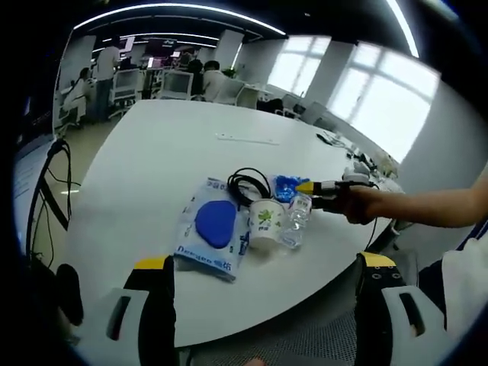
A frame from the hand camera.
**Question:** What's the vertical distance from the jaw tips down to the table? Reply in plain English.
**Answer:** The tool tip's height over the table is 15 cm.

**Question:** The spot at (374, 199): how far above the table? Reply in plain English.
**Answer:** Relative to the table, the height of the spot at (374, 199) is 15 cm.

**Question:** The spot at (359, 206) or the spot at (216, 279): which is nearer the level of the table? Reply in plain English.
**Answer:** Of the spot at (359, 206) and the spot at (216, 279), the spot at (216, 279) is lower.

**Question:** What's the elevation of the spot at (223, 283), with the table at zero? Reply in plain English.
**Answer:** Relative to the table, the height of the spot at (223, 283) is 0 cm.

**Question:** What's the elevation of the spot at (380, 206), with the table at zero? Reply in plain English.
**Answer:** Relative to the table, the height of the spot at (380, 206) is 15 cm.

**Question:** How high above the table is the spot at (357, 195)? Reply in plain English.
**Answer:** Relative to the table, the height of the spot at (357, 195) is 13 cm.

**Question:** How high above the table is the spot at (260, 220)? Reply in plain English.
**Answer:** Relative to the table, the height of the spot at (260, 220) is 5 cm.

